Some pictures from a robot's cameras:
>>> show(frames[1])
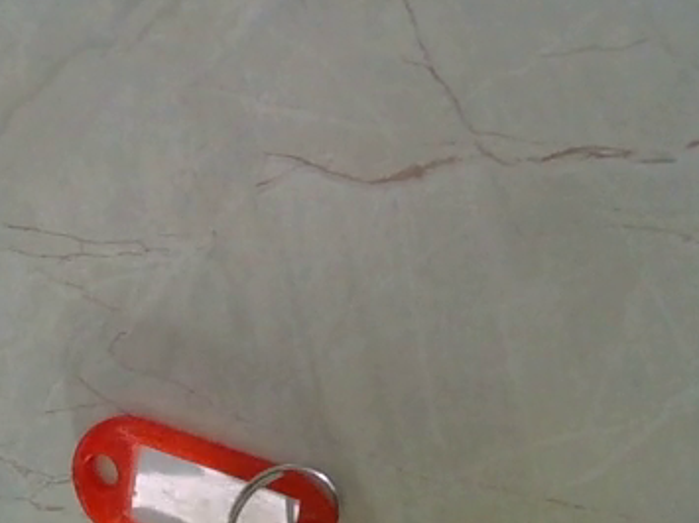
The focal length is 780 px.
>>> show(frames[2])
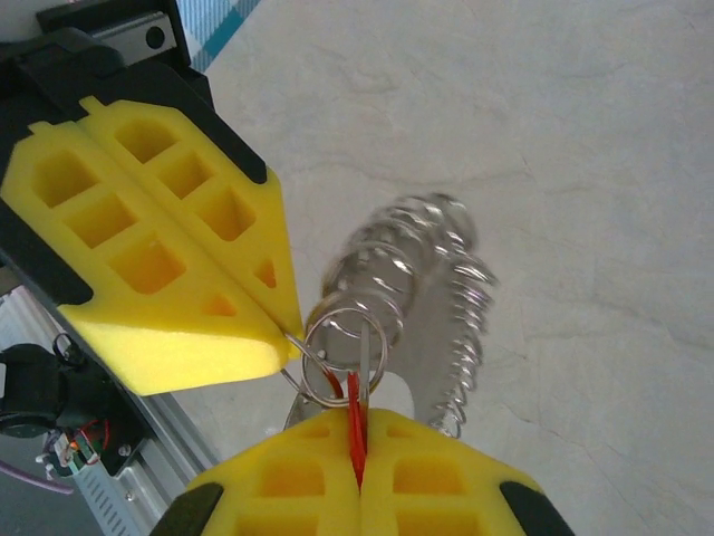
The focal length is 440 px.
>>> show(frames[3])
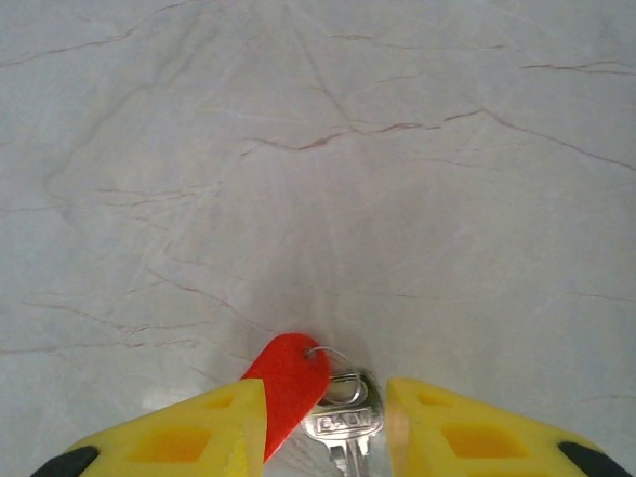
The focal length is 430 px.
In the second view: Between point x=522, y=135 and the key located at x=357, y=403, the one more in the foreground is the key located at x=357, y=403.
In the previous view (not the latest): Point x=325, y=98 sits 0.579 m from the camera.
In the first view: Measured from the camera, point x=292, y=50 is 0.120 m away.
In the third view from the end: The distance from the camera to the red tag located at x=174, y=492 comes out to 0.126 m.
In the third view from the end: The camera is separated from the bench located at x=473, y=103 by 0.112 m.
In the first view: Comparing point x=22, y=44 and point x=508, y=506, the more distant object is point x=22, y=44.
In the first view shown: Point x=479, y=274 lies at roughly 0.112 m from the camera.
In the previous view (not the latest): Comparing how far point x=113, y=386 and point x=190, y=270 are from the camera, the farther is point x=113, y=386.
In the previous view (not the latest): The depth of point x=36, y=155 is 0.083 m.
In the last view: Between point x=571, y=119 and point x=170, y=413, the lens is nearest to point x=170, y=413.
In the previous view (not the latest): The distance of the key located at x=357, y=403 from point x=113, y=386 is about 0.568 m.
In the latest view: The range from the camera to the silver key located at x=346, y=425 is 0.124 m.
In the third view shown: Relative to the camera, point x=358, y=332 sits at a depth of 0.124 m.
